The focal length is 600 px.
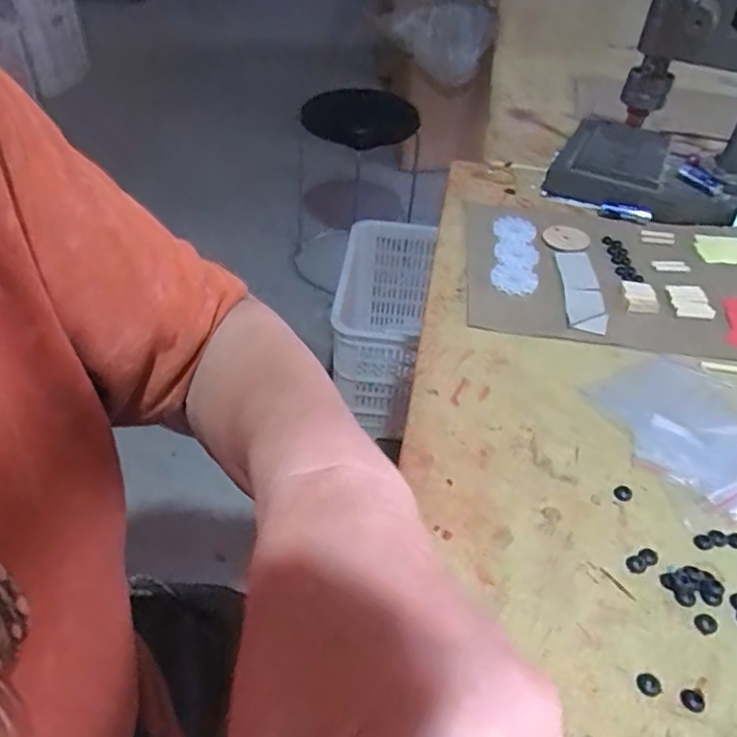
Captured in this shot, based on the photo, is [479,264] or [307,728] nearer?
[307,728]

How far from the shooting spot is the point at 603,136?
707 millimetres

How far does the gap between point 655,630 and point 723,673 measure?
0.033 metres

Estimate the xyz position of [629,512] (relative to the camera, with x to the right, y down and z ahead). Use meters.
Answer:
(0.154, 0.085, 0.356)

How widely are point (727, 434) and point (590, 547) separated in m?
0.144

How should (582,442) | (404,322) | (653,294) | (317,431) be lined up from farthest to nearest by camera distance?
(404,322) → (653,294) → (582,442) → (317,431)

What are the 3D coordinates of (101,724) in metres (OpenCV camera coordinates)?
(-0.125, 0.167, 0.284)

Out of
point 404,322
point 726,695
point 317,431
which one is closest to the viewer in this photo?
point 317,431

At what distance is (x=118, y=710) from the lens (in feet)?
0.973

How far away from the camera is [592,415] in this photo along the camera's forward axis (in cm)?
40.6

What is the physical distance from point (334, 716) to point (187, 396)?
0.235m

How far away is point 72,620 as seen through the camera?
0.873ft

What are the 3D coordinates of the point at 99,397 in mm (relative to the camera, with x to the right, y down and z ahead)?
(-131, 14, 294)

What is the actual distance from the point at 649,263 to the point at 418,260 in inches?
35.92

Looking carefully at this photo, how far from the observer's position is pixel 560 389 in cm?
42.9

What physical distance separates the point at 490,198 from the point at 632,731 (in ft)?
1.629

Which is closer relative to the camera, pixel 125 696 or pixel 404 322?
pixel 125 696

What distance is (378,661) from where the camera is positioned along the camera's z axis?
0.415ft

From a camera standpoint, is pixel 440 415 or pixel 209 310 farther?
pixel 440 415

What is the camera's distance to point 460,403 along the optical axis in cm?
40.8

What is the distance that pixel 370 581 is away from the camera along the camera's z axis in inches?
5.59

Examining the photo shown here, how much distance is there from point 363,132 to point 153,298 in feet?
3.933

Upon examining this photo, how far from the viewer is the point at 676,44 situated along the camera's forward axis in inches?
22.33
